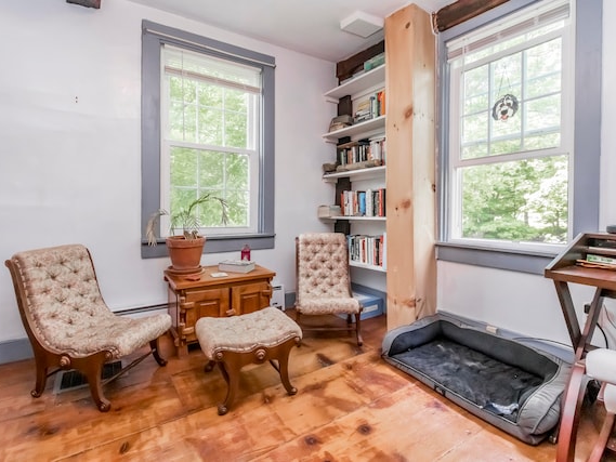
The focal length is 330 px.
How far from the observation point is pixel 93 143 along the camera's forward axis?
250cm

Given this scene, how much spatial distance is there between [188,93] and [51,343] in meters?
2.19

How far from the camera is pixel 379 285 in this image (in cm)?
347

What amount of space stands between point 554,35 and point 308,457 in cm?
282

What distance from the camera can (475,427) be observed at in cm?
163

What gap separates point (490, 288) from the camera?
250 cm

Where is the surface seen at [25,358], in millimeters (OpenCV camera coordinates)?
(-1980, 894, 2314)

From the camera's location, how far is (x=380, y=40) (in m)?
3.19

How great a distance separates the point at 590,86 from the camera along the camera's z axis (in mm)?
1964

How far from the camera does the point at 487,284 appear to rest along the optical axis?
2516mm

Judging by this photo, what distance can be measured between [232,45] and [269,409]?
2.97 metres

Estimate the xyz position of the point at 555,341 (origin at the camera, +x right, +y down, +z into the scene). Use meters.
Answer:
(1.58, 0.71, 2.15)

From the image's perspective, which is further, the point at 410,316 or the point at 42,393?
the point at 410,316

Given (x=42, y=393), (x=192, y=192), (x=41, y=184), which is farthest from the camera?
(x=192, y=192)

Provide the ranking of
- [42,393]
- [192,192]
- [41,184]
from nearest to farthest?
[42,393] < [41,184] < [192,192]

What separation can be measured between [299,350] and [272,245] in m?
1.17

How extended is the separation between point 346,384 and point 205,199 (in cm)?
175

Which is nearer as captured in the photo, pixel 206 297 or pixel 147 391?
pixel 147 391

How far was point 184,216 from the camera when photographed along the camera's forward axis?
113 inches

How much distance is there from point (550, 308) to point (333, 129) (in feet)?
8.07

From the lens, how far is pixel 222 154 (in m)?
3.12

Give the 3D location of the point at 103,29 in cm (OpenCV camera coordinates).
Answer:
(-155, -153, 251)

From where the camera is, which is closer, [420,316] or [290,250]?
[420,316]
